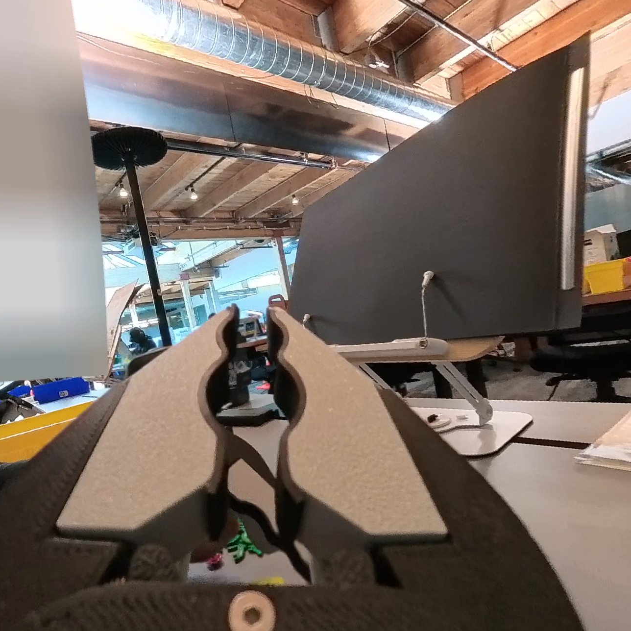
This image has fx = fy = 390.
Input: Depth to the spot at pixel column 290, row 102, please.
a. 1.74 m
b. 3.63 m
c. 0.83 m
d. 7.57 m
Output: b
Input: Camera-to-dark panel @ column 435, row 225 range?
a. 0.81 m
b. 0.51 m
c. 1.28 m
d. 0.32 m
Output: b
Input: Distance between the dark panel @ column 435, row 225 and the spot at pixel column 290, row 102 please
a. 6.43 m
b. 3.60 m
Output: b
